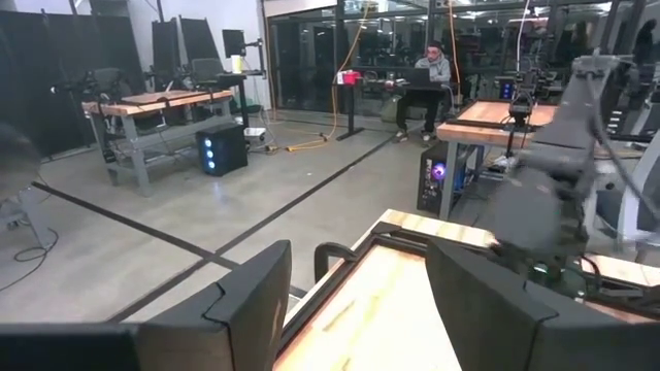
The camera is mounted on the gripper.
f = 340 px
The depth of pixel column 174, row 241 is 2.613 m.
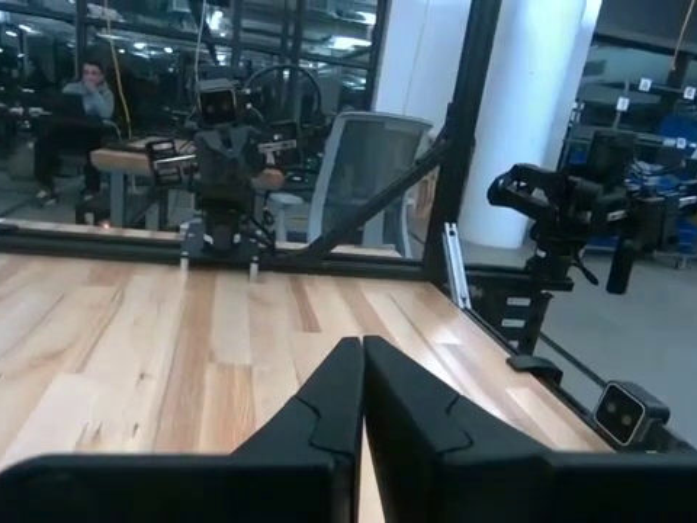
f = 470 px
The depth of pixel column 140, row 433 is 0.356 m.
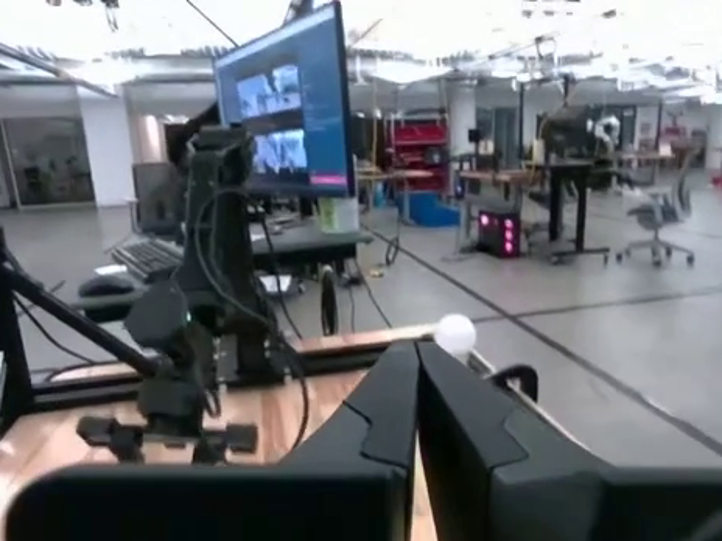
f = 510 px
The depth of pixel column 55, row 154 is 4.796 m.
